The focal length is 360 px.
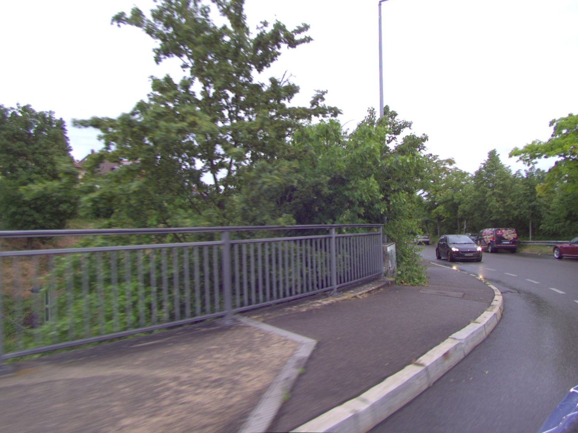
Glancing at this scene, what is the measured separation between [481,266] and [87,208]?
51.0 ft

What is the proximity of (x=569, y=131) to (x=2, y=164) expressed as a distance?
134ft

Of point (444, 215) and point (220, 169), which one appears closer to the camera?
point (220, 169)

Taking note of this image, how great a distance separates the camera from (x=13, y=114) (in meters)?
30.6

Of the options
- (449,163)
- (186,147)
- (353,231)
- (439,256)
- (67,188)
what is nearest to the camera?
(67,188)

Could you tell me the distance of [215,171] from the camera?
821 cm

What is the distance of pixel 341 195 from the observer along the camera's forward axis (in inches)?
329

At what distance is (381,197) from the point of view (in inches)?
355

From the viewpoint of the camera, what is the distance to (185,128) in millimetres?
5223

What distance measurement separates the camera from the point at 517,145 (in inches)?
853

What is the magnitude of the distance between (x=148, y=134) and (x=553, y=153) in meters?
21.7

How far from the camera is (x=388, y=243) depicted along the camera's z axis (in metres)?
8.50

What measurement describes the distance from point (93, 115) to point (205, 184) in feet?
9.22

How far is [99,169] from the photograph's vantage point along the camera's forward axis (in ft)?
20.7

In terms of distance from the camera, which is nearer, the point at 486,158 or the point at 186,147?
the point at 186,147

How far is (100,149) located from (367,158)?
5771 mm

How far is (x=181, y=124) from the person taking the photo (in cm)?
508

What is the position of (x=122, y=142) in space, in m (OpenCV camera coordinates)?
(-3.09, -1.32, 6.70)

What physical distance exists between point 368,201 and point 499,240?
23249 millimetres

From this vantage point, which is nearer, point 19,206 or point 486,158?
point 19,206

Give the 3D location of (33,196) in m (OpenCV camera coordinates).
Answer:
(-4.32, -0.32, 6.12)

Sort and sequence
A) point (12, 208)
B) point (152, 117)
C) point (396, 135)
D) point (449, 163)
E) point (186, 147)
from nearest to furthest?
point (152, 117) → point (186, 147) → point (396, 135) → point (12, 208) → point (449, 163)

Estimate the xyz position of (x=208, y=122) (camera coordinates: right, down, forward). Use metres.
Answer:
(-1.14, -1.28, 5.06)
